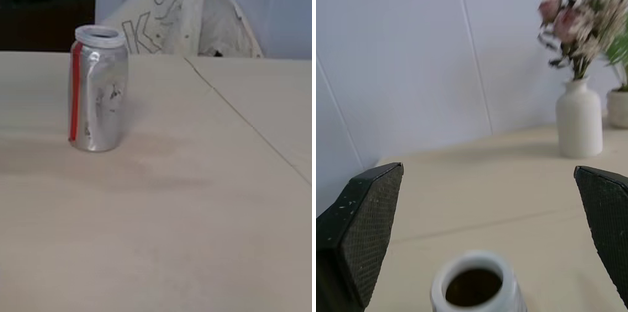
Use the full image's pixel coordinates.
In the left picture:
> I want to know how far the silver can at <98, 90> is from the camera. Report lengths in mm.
The depth is 425 millimetres.
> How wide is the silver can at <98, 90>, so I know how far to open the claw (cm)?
Around 5.1 centimetres across.
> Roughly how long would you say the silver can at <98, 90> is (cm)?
Roughly 11.3 centimetres.
